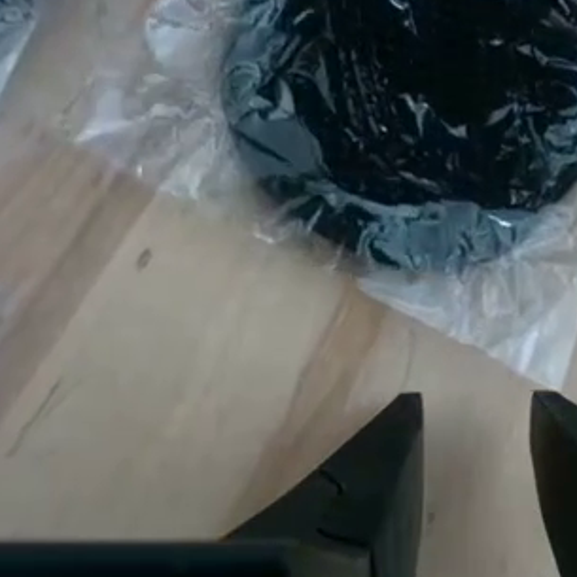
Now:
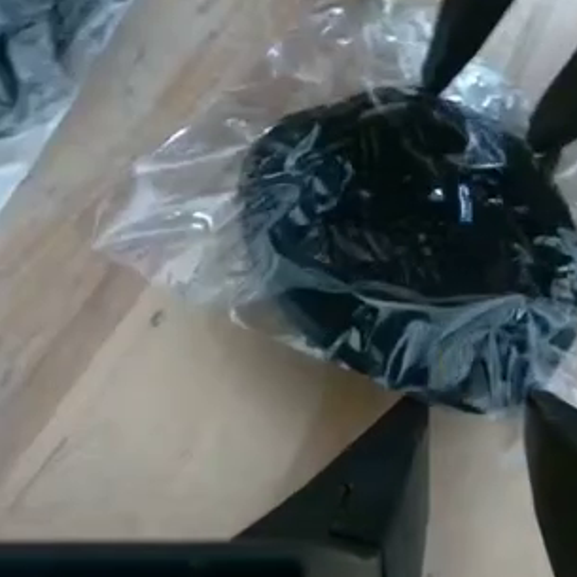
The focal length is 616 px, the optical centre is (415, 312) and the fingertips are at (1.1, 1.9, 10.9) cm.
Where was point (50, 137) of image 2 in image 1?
[13, 67]
